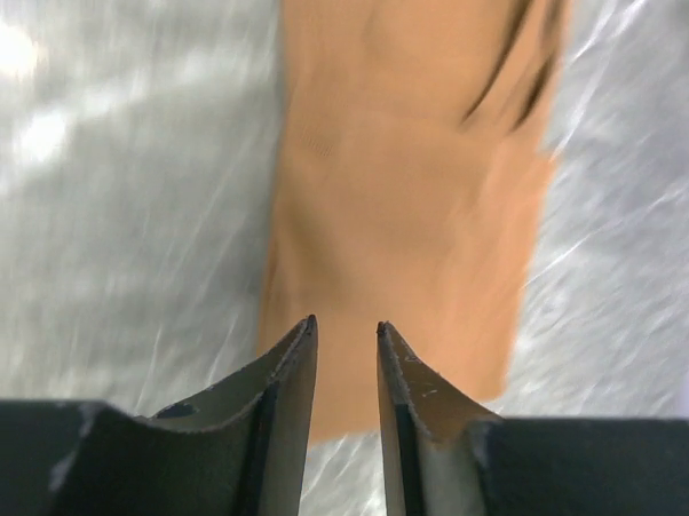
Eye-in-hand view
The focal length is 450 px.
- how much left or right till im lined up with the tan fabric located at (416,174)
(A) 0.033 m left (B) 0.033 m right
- B
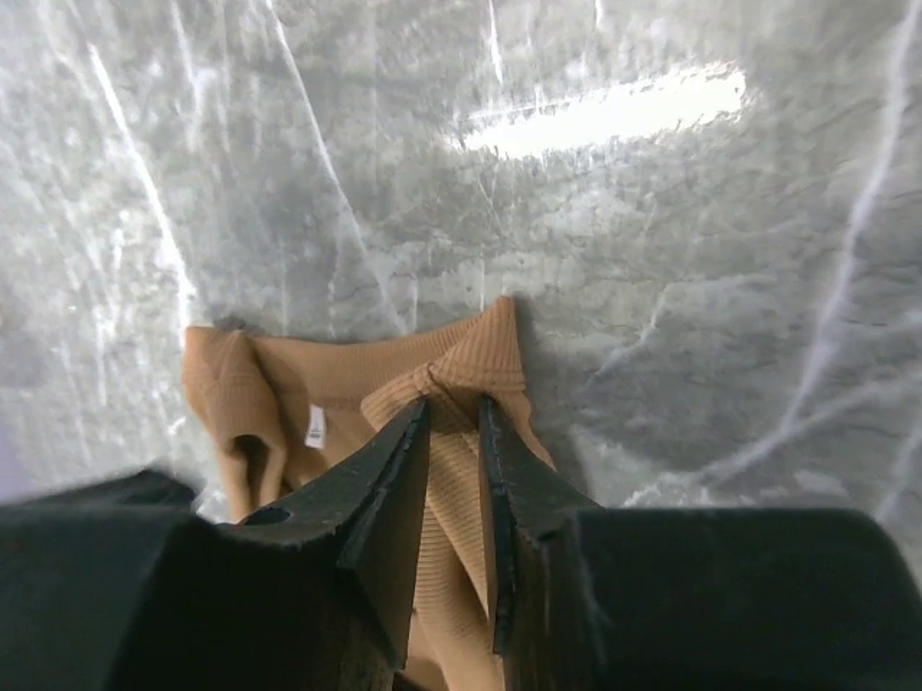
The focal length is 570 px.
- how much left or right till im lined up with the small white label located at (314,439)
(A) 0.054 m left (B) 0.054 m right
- A
